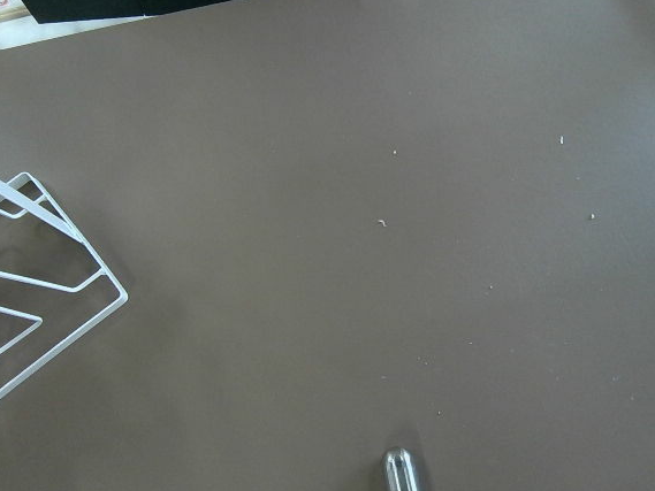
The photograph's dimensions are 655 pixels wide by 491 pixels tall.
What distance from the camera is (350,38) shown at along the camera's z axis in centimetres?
48.2

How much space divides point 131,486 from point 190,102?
1.007ft

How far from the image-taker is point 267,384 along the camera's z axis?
40.7 cm

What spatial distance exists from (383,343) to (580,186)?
0.218 meters

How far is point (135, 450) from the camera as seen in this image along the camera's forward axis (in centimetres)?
39.1

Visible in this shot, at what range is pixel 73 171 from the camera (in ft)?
1.440

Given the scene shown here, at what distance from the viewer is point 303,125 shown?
459mm

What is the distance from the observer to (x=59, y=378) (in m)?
0.400

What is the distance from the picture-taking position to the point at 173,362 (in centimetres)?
40.7

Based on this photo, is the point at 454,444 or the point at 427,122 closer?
the point at 454,444

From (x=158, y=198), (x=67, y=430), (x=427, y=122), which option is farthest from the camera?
(x=427, y=122)

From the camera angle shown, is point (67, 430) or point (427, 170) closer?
point (67, 430)

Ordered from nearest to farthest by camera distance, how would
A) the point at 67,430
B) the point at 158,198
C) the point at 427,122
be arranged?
the point at 67,430 < the point at 158,198 < the point at 427,122

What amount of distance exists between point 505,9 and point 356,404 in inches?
14.95

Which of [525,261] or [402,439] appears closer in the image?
[402,439]

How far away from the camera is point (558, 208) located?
453 mm

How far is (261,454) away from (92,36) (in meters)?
0.381

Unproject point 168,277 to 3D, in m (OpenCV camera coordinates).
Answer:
(-0.125, 0.025, 0.422)

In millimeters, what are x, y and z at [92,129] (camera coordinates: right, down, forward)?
(-197, -98, 448)

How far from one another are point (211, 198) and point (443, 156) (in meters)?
0.199

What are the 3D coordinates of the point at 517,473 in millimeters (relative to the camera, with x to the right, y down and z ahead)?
(143, 171, 401)

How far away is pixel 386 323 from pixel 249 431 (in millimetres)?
132

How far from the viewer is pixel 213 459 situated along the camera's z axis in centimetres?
39.2
